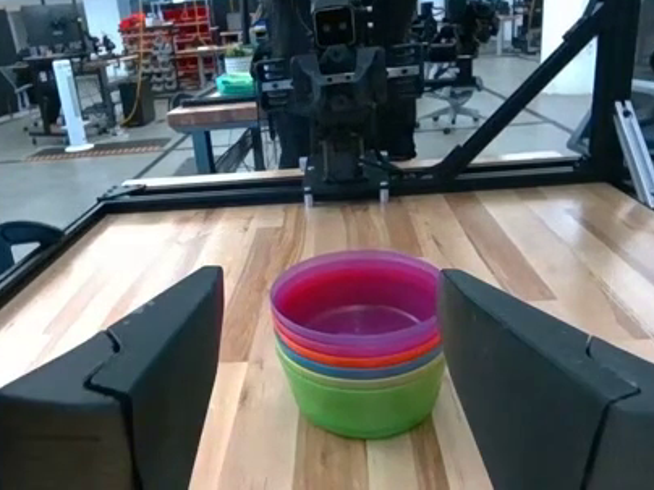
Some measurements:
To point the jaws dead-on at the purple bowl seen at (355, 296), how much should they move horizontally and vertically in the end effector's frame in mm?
right 37 mm, down 144 mm

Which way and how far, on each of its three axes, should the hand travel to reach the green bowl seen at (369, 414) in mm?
right 37 mm, down 174 mm, forward 158 mm

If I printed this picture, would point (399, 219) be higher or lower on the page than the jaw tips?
higher

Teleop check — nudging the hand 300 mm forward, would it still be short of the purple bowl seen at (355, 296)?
no

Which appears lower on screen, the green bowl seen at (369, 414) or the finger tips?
the green bowl seen at (369, 414)

